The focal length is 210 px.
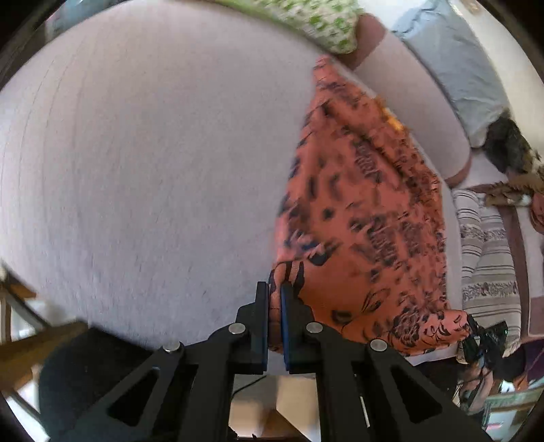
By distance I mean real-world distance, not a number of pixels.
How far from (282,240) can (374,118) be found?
0.364 metres

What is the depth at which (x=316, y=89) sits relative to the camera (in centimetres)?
28.1

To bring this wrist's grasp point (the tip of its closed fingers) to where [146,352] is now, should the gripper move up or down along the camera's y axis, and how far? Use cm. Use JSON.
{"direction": "down", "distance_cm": 4.4}

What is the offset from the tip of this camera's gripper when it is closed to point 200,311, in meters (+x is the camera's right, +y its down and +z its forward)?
(-0.048, 0.020, 0.001)

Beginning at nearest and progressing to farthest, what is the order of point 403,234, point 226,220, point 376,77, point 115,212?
point 115,212, point 226,220, point 403,234, point 376,77

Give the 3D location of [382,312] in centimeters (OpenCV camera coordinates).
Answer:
(12.7, 9.0, 20.0)

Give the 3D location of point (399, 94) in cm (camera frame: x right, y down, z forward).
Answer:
(44.0, -47.2, 48.8)

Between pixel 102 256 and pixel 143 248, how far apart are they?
3.2 cm

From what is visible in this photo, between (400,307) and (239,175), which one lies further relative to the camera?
(400,307)

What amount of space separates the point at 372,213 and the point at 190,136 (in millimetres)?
232

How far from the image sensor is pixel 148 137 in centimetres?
14.1

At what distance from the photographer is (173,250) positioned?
134mm

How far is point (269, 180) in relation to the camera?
0.625 feet

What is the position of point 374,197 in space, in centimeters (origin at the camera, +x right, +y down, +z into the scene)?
(14.8, -5.0, 26.6)

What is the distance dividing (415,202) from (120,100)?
50.2 centimetres

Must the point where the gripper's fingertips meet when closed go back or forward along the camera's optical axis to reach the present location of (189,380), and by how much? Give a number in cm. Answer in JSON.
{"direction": "back", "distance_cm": 7.1}

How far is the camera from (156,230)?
0.429 ft

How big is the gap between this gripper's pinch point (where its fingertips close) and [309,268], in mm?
50

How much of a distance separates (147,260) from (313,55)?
49.6cm

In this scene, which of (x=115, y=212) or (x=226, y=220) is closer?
(x=115, y=212)

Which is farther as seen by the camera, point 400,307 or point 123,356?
point 400,307

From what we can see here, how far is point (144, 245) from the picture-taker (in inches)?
4.88

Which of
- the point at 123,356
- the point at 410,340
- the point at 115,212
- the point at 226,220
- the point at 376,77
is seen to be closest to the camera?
the point at 123,356

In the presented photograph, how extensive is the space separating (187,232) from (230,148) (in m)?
0.088

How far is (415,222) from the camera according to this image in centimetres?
32.4

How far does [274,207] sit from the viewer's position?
0.608 feet

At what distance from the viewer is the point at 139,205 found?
0.420 feet
